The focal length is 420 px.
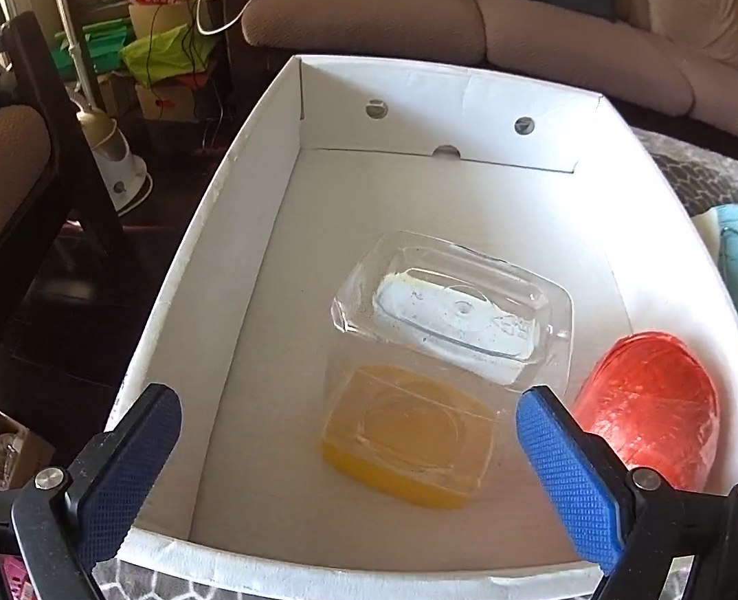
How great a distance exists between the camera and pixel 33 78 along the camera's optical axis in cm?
49.0

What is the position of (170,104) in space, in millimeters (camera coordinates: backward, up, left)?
(-1156, 626, 640)

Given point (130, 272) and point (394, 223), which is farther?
point (130, 272)

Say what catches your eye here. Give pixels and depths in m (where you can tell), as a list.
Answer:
- clear tub (451, 357)
- box (646, 228): 0.286 m

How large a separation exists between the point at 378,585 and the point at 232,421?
15.4 centimetres

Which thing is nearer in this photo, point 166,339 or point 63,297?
point 166,339

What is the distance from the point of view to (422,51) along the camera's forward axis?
0.885 meters

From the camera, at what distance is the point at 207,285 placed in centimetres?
21.0

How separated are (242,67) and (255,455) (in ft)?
3.597

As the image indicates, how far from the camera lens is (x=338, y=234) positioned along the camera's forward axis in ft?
1.127

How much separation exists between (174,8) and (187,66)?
190 mm

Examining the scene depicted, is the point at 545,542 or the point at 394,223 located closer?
the point at 545,542

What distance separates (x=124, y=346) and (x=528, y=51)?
3.716 feet

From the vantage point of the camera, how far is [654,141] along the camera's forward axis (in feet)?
1.668

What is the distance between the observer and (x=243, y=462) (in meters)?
0.223

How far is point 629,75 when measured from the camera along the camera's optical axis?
84.0 cm

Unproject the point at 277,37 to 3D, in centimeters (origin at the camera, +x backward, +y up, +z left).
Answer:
(-89.2, 65.0, 22.3)

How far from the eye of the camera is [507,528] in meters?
0.211
